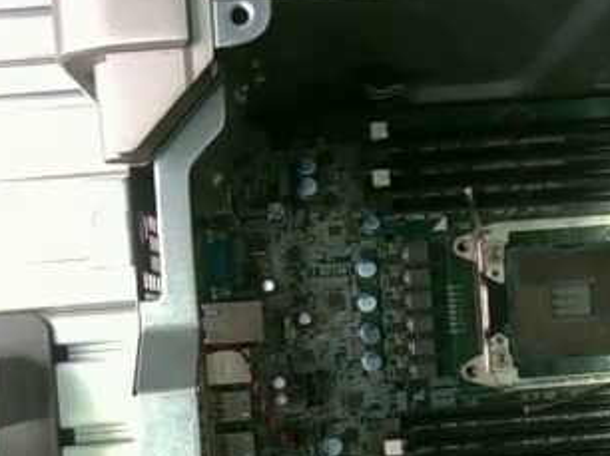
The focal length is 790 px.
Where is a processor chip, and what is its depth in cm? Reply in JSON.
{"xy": [571, 293], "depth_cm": 35.1}
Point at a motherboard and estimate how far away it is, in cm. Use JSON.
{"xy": [539, 349], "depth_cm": 35.1}
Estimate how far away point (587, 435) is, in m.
0.35
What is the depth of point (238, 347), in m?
0.33
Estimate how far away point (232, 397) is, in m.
0.34
